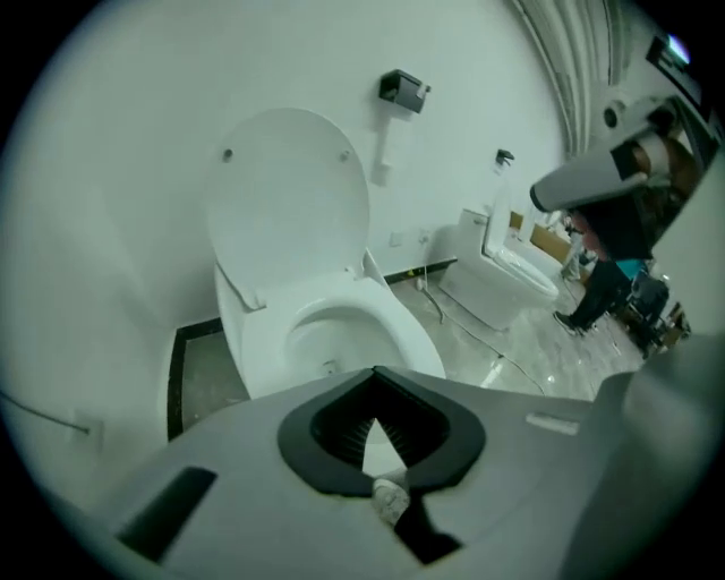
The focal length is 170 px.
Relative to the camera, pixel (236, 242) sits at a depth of 11.4 in.
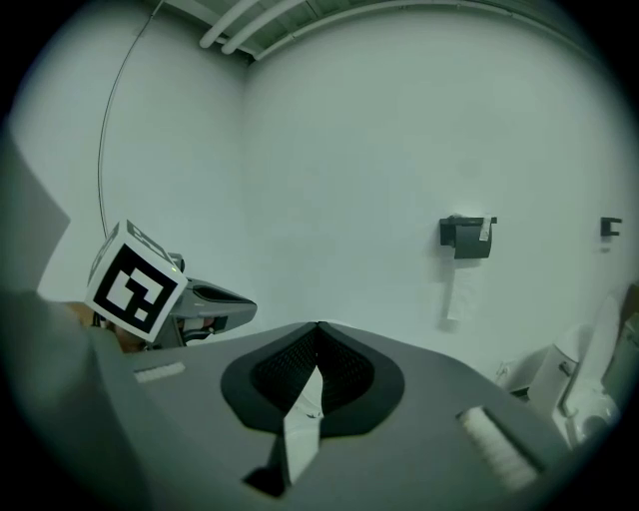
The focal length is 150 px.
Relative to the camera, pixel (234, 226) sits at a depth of 34.9 in.
